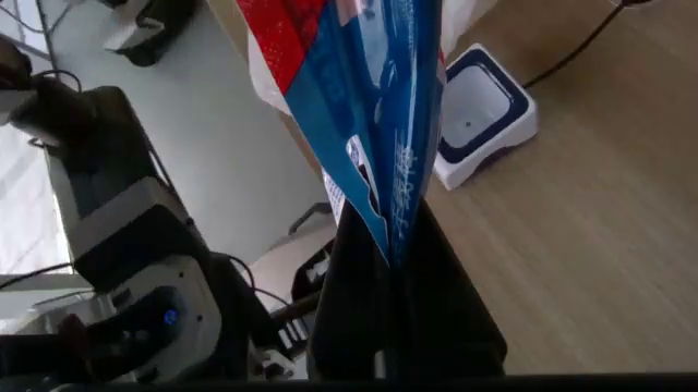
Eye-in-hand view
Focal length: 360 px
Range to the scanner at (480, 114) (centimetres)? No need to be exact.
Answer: 33
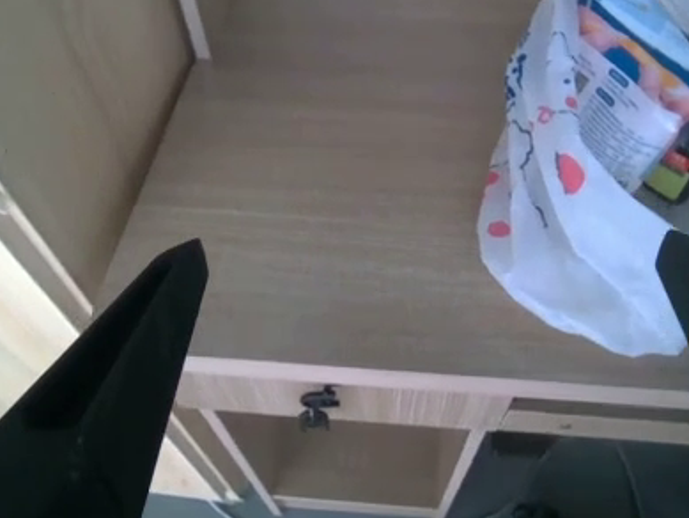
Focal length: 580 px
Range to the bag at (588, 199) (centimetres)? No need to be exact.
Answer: 35
